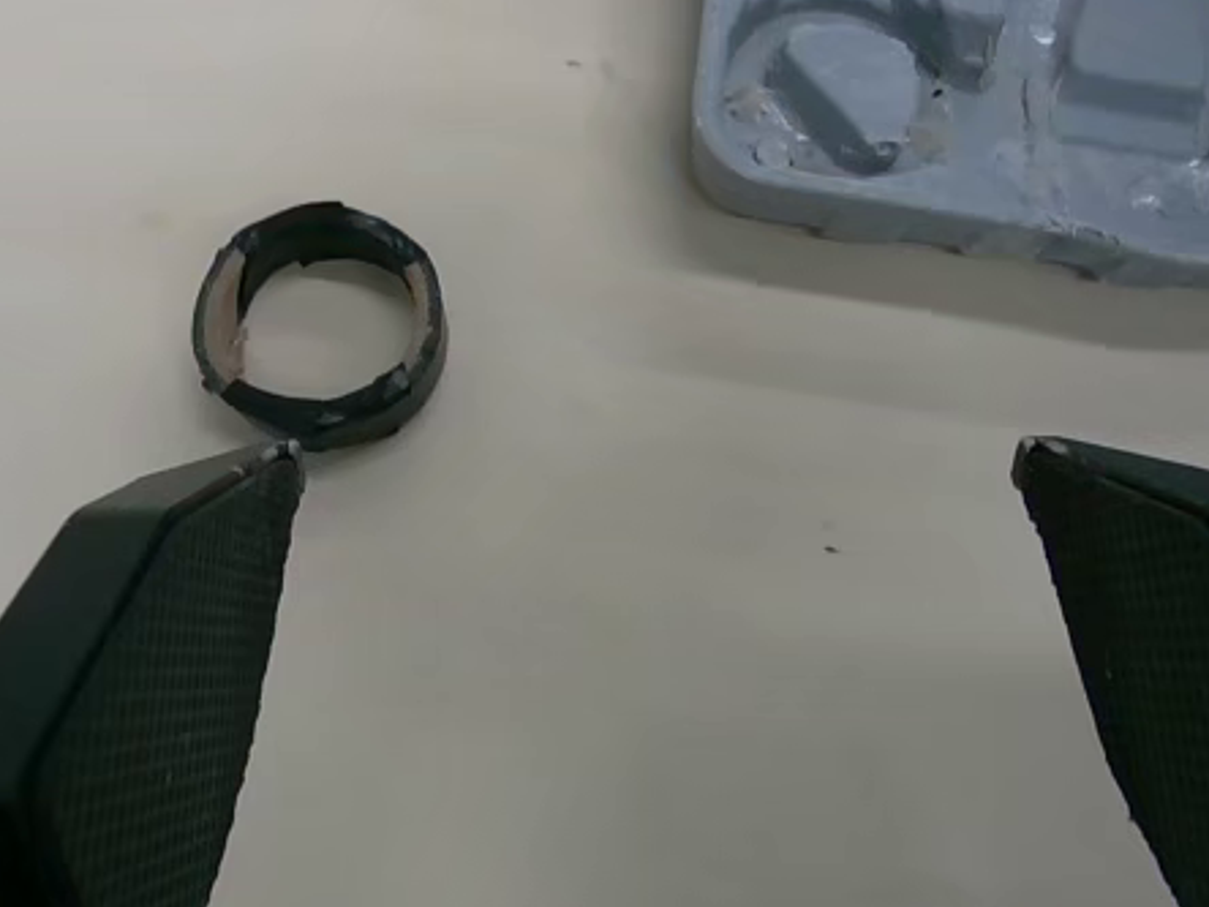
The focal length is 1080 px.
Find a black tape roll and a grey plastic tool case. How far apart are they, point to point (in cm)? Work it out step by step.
Black tape roll: at (319, 232), depth: about 19.2 cm
Grey plastic tool case: at (1093, 1), depth: about 21.0 cm
Offset in the image plane: about 15.6 cm
Depth offset = 21.0 - 19.2 = 1.8 cm
Distance = sqrt(offset in the image plane^2 + depth offset^2) = sqrt(15.6^2 + 1.8^2) = 15.7 cm
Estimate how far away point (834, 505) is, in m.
0.18
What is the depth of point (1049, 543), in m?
0.10
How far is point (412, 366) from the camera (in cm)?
18.0
